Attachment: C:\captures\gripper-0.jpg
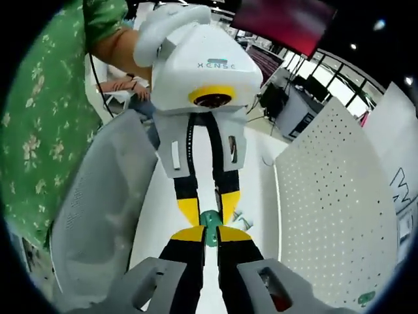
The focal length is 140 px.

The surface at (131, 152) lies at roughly 28.7 cm from the camera.
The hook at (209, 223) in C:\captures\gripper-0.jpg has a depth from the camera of 14.5 cm.
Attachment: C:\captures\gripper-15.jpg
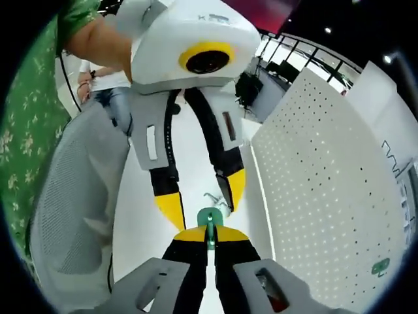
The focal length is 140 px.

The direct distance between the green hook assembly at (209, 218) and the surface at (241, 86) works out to 267.5 cm.
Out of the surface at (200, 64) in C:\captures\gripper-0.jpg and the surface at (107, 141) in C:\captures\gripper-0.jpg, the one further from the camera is the surface at (107, 141) in C:\captures\gripper-0.jpg.
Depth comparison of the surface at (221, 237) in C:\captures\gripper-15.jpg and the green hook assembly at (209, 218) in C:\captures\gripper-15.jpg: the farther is the green hook assembly at (209, 218) in C:\captures\gripper-15.jpg.
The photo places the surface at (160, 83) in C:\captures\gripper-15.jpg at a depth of 7.3 cm.
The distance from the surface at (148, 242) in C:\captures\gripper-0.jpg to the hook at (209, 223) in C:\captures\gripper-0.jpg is 23.0 cm.
